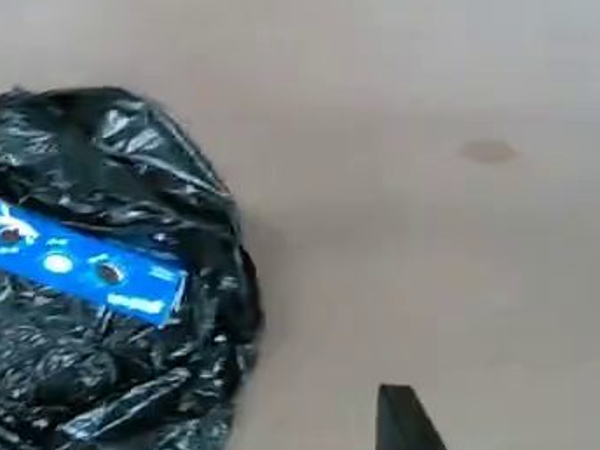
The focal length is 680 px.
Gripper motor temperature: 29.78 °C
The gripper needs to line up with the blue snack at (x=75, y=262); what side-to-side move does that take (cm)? 11.6 centimeters left
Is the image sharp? No, the image is rather blurry and lacks fine detail.
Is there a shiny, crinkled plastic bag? Yes, a shiny, crinkled plastic bag is on the left.
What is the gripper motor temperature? 29.78 °C
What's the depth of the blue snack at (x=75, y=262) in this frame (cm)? ~56.0 centimeters
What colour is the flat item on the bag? The flat item on the bag is bright blue.
